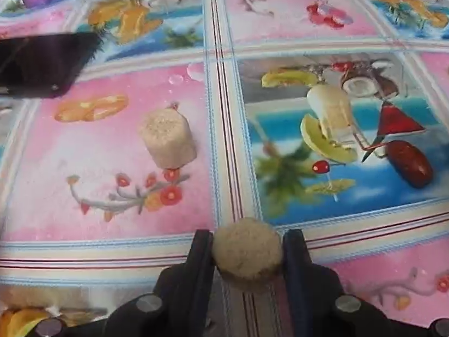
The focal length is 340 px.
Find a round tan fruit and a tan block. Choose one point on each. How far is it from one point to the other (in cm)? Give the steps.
Round tan fruit: pixel (247, 253), depth ≈ 11.2 cm
Tan block: pixel (167, 139), depth ≈ 15.6 cm
Offset in the image plane ≈ 5.6 cm
Depth offset = 15.6 - 11.2 = 4.4 cm
Distance = √(offset in the image plane² + depth offset²) = √(5.6² + 4.4²) = 7.1 cm
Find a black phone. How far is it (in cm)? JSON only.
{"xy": [20, 65], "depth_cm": 22.7}
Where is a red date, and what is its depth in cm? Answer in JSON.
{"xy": [411, 163], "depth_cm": 15.9}
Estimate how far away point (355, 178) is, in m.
0.17
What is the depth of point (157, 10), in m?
0.29
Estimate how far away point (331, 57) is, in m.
0.23
